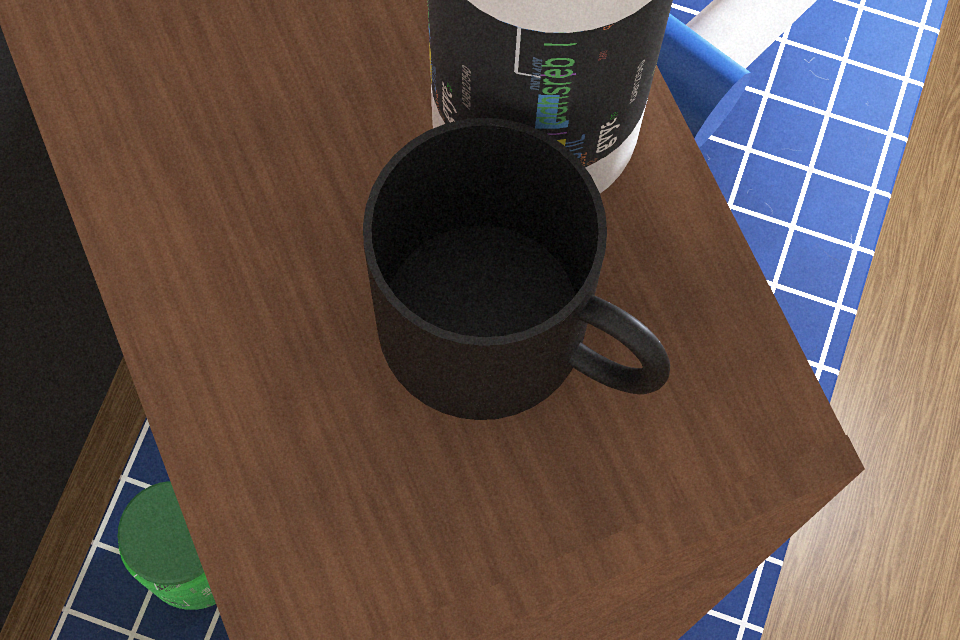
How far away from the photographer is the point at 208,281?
2.122 feet

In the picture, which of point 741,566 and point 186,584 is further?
point 186,584

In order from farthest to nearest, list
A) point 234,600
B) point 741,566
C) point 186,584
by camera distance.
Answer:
point 186,584 → point 741,566 → point 234,600

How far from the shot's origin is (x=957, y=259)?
2336 millimetres

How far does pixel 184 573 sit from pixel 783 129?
0.66 m

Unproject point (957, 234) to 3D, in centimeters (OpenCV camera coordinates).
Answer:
(70.9, -12.7, 234.9)

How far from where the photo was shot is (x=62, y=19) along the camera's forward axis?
683mm

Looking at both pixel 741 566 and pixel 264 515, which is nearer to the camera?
pixel 264 515

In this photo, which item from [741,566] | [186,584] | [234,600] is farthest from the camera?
[186,584]

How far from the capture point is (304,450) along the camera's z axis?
625 mm

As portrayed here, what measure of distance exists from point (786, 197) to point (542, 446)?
81.8 cm

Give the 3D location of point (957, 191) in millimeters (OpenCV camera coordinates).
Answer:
(716, -193, 2370)

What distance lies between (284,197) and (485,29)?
0.544 ft

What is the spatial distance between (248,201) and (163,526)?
56.6cm

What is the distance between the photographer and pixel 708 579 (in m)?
0.80

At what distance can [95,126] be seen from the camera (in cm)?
66.8

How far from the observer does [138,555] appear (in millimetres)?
1162

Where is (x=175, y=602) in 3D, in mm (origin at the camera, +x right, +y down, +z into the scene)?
(-237, 220, 1232)

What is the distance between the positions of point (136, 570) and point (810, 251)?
0.63 meters

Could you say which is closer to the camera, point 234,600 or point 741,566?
point 234,600

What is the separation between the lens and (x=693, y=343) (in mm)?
641

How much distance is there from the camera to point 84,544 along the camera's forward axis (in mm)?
2188

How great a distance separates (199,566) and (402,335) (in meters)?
0.65
